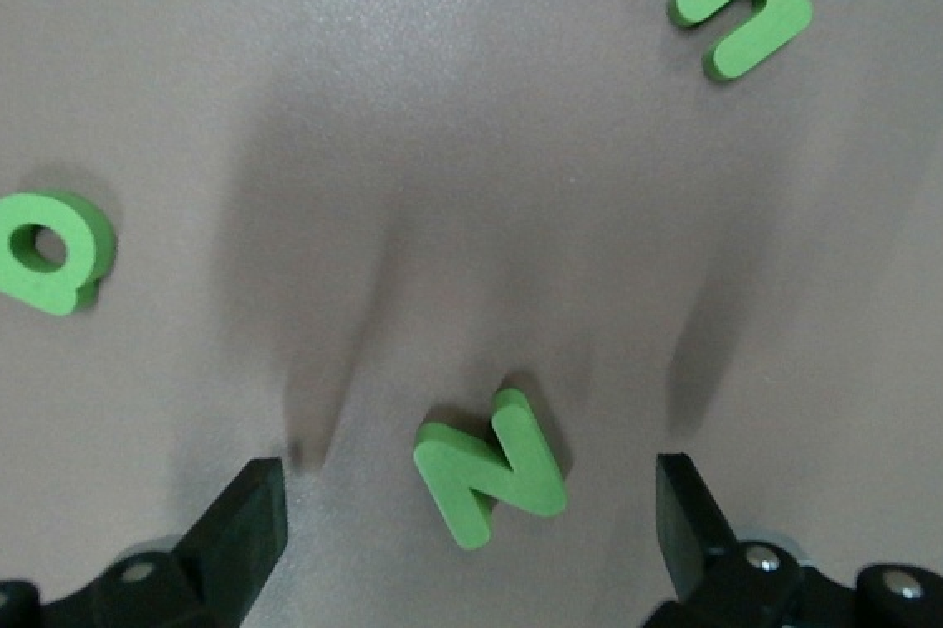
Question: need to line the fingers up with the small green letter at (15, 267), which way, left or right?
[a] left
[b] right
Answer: a

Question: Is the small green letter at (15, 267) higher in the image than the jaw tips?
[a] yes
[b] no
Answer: a

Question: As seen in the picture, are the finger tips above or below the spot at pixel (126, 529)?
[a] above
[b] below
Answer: a

